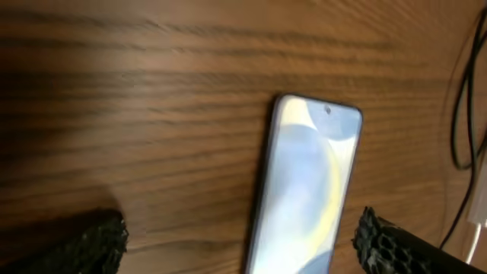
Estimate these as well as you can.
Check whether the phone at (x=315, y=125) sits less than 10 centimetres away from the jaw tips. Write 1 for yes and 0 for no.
1
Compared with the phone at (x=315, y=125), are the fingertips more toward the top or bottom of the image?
bottom
